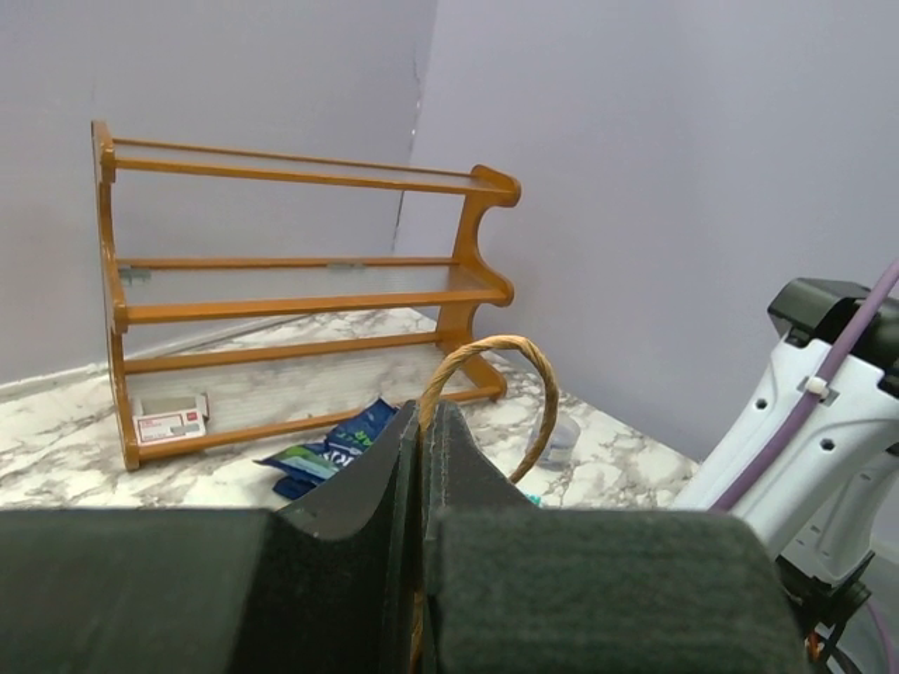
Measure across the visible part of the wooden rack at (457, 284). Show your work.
Physical span ≈ 49.5 cm
Opposite edges: (104, 296), (490, 268)
Span in the image = √((490 − 104)² + (296 − 268)²) = 387 px
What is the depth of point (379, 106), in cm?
90.8
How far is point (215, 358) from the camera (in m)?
0.734
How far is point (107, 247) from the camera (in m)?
0.563
